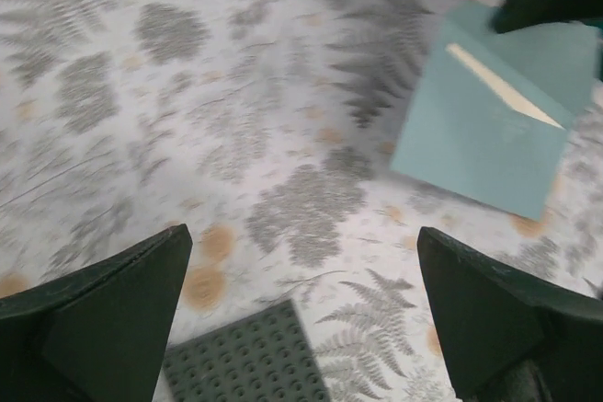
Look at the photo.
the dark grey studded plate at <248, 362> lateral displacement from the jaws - left by 4.8 cm
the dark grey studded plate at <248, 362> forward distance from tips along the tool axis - 2.1 cm
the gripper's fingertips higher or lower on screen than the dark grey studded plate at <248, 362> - higher
